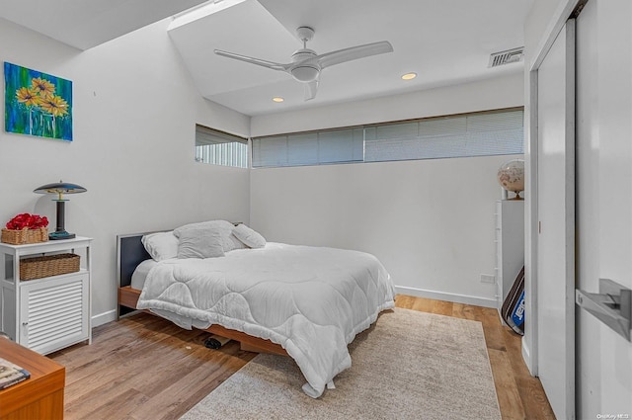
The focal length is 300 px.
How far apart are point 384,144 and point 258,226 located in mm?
2409

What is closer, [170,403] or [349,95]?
[170,403]

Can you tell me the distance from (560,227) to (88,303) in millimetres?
3429

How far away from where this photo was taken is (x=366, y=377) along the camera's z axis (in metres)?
2.12

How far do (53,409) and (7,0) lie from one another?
2838 mm

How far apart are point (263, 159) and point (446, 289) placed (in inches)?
133

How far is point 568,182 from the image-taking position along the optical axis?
5.00ft

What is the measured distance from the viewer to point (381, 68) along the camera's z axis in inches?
130

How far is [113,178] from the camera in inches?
122

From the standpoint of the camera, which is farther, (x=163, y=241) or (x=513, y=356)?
(x=163, y=241)

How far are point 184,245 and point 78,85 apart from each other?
177cm

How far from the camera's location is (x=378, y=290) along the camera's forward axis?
298cm

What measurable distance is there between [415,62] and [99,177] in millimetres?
3403

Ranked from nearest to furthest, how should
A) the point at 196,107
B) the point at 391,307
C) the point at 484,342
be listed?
the point at 484,342 < the point at 391,307 < the point at 196,107

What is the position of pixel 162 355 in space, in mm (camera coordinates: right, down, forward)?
(-1227, 1160, 2420)

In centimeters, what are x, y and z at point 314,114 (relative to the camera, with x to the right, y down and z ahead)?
(-2, -146, 463)

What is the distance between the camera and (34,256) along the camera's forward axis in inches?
96.7

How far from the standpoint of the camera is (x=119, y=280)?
3.14 metres

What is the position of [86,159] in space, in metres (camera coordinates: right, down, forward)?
(-2.17, -0.48, 2.87)

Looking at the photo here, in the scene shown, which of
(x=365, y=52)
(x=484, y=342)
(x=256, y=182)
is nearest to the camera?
(x=365, y=52)

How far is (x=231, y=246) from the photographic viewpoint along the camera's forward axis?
362 centimetres

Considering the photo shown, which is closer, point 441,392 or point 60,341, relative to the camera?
point 441,392

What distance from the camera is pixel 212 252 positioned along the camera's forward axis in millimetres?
3219
